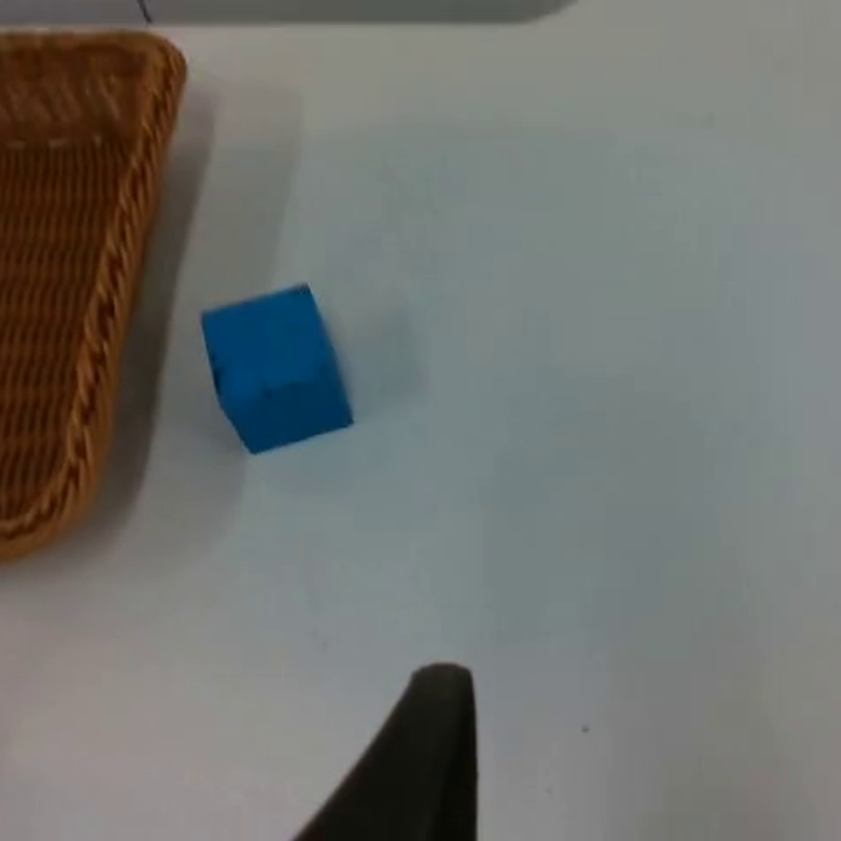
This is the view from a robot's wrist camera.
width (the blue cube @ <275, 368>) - 5.2 centimetres.
